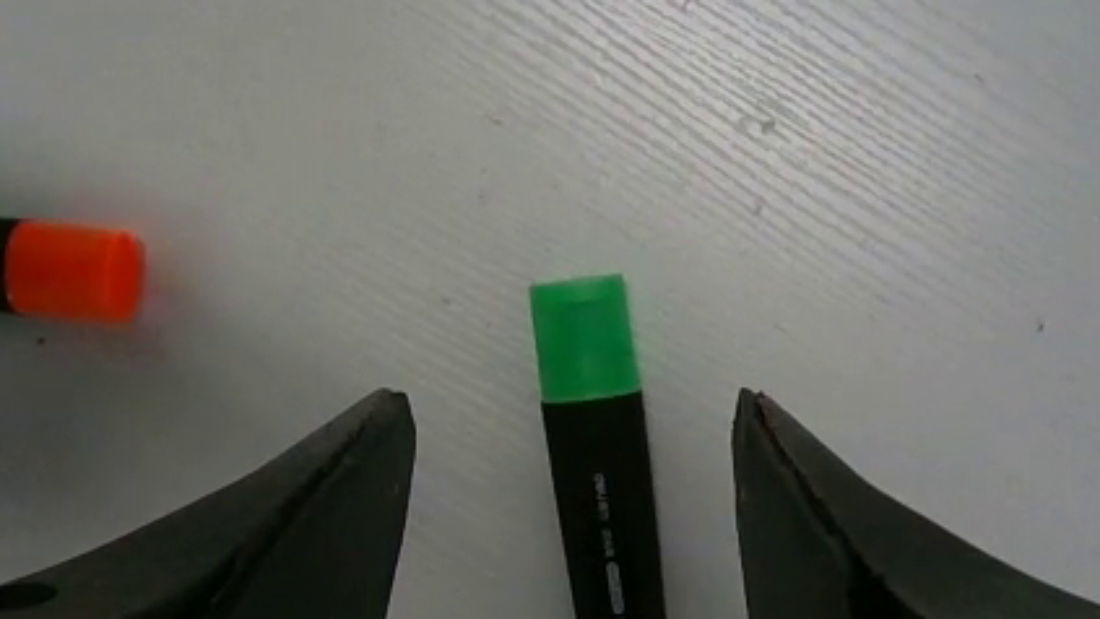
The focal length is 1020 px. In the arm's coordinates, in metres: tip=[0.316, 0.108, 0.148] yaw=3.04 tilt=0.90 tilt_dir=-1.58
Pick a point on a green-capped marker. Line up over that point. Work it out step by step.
Green-capped marker: pixel (581, 313)
Going straight down, the gripper lands at: (642, 365)
Gap right in the picture ≈ -0.017 m
Gap up in the picture ≈ 0.014 m
Picture right, in the arm's axes = (cos(yaw), sin(yaw)) = (cos(3.04), sin(3.04)) = (-0.995, 0.101)
Picture up, in the arm's axes = (-sin(yaw), cos(yaw)) = (-0.101, -0.995)
Move = gap right × picture right + gap up × picture up = -0.017 × (-0.995, 0.101) + 0.014 × (-0.101, -0.995) = (0.016, -0.016) m
Target = tip + move = (0.316, 0.108) + (0.016, -0.016) = (0.332, 0.092) m
Distance to move = √(0.016² + (-0.016)²) = 0.023 m
Lined up already (within 0.02 m)? 0.023 ≥ 0.02, so no
